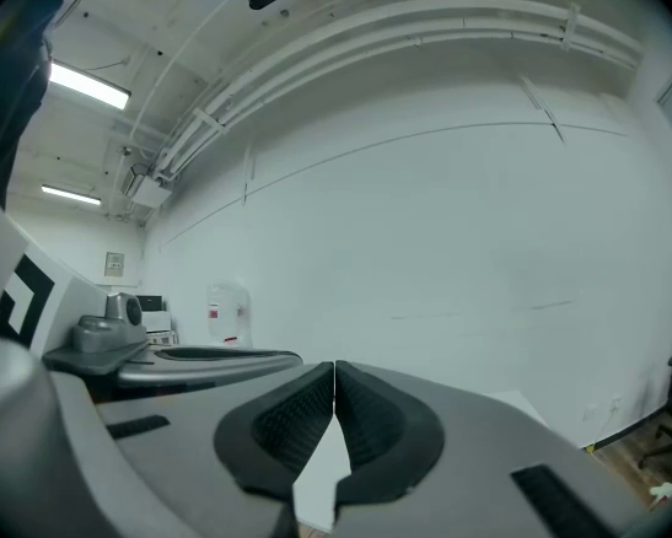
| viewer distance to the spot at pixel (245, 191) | 63 inches |
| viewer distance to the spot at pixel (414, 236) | 37 inches |
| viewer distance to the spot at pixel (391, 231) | 39 inches |
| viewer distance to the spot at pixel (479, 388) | 27 inches |
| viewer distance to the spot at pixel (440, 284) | 34 inches |
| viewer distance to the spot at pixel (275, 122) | 62 inches |
